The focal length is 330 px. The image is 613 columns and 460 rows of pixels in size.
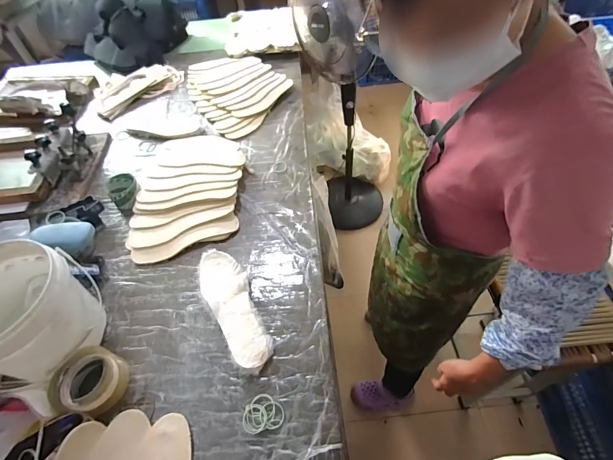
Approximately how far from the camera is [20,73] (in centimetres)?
128.5

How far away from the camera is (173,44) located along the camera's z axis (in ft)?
4.967

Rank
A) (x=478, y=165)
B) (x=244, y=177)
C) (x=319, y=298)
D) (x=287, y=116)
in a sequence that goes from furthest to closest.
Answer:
(x=287, y=116) → (x=244, y=177) → (x=319, y=298) → (x=478, y=165)

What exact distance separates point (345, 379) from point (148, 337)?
903 millimetres

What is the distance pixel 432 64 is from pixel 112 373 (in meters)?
0.657

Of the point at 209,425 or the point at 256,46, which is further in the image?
the point at 256,46

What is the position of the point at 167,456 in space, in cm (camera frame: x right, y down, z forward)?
(-22.0, 36.0, 52.8)

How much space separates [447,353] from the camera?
1.252 metres

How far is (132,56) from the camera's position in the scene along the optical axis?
128.8cm

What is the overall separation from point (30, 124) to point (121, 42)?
0.457 meters

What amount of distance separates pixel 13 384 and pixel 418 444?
1170mm

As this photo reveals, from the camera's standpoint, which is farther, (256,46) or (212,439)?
(256,46)

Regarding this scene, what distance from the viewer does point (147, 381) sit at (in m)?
0.622

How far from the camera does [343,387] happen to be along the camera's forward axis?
4.310 feet

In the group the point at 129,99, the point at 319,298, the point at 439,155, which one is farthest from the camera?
the point at 129,99

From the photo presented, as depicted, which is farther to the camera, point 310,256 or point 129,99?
point 129,99

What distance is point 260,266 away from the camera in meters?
0.748

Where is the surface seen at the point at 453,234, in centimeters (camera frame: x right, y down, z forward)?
(24.6, 0.8, 55.7)

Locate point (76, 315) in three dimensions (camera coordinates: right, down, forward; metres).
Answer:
(-0.415, 0.154, 0.600)

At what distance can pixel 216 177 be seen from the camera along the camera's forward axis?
35.26 inches

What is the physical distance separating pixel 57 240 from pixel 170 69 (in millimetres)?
870

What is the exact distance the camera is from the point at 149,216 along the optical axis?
845 mm

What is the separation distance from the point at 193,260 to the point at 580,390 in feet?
3.941
